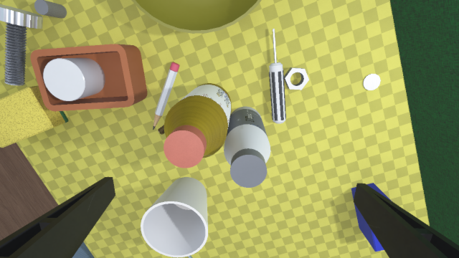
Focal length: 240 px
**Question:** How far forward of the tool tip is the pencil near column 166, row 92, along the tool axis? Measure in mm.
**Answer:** 230mm

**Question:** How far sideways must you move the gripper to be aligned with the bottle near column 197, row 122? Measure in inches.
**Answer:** left: 1.2in

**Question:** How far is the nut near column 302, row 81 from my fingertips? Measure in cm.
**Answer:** 24.3cm

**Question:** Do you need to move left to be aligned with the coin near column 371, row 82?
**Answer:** no

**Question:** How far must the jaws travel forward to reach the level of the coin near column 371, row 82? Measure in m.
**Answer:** 0.234m

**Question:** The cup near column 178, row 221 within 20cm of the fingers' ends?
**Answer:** no

